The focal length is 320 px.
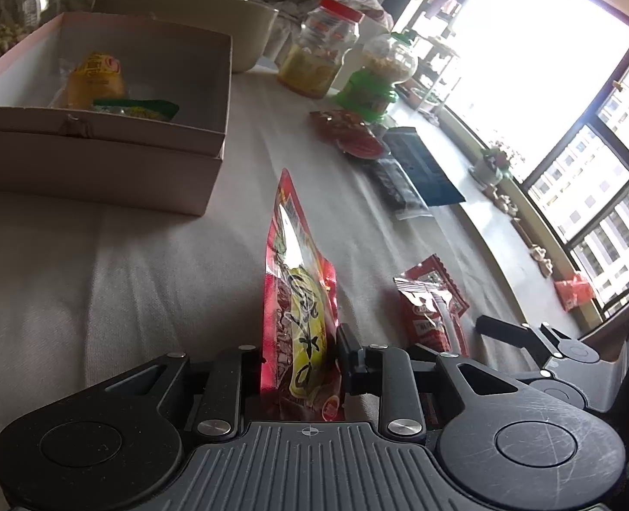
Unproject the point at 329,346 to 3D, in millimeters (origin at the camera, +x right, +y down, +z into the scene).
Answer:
(6, 37, 128)

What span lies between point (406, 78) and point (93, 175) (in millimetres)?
446

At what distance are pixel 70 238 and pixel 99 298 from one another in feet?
0.150

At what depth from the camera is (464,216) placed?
39.7cm

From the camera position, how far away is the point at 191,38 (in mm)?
257

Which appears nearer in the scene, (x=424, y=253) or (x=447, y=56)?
(x=424, y=253)

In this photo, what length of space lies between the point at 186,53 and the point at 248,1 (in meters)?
0.107

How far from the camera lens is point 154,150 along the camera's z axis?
6.07 inches

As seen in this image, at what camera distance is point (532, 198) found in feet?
7.378

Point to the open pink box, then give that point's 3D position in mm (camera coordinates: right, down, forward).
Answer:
[91,159], at (-127, -55, 146)

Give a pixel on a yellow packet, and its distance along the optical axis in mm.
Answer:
(96, 78), 184 mm

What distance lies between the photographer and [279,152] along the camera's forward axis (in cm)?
29.7

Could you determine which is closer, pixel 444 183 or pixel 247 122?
pixel 247 122

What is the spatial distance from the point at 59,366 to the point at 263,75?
428mm

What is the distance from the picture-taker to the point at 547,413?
54mm

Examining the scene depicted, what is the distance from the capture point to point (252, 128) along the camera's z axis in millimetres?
302

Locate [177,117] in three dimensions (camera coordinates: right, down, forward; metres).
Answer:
(-0.120, -0.121, 0.247)

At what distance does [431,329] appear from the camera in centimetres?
21.4

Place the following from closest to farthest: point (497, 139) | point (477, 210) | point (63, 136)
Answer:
1. point (63, 136)
2. point (477, 210)
3. point (497, 139)
